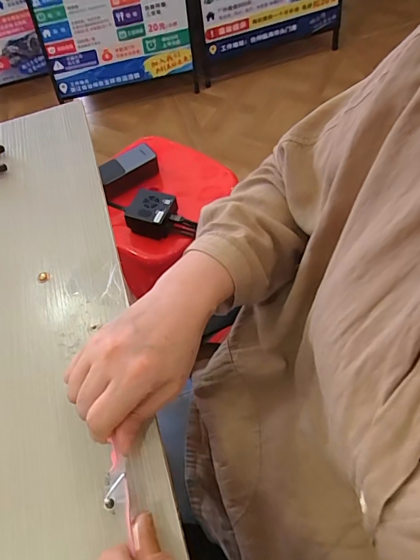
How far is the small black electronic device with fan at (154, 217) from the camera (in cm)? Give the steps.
Opposite edges: (124, 210), (171, 224)
Actual size ≈ 8.9 cm
Size in pixels = √((171 - 124)² + (224 - 210)²) = 49 px
Focal length ≈ 400 px
Distance from the camera = focal length · actual size / size in pixels = 400 · 8.9 / 49 = 72.7 cm
